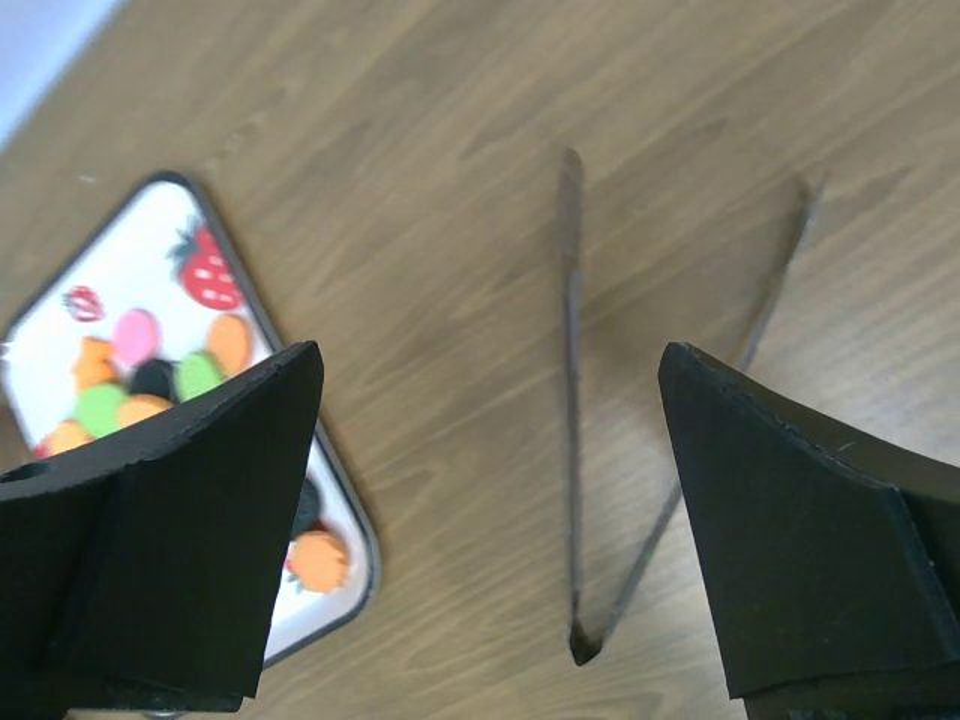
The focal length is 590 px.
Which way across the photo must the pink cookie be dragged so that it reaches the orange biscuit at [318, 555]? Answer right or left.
right

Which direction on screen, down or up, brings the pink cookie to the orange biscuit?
down

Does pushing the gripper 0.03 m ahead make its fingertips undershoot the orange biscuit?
yes

